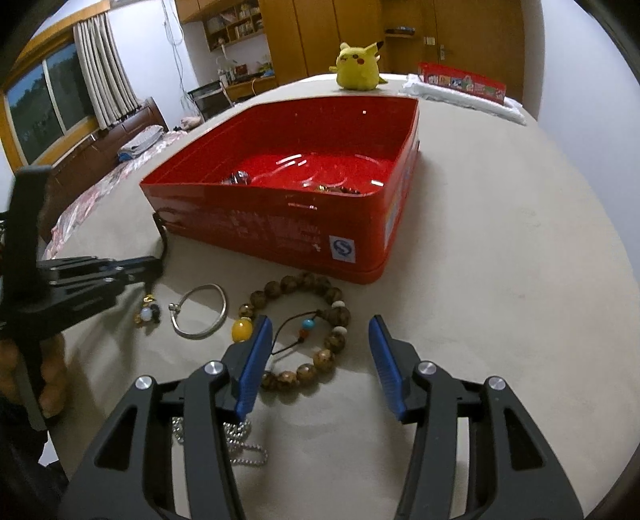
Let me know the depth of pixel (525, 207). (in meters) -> The depth is 0.186 meters.
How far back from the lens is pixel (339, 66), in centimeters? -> Depth: 53.0 centimeters.
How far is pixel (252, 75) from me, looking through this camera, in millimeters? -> Around 2309 millimeters.
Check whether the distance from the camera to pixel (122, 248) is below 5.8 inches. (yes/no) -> no
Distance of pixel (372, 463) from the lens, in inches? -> Estimated at 3.4 inches.
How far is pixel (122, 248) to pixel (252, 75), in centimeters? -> Straight line: 315.2 centimeters.
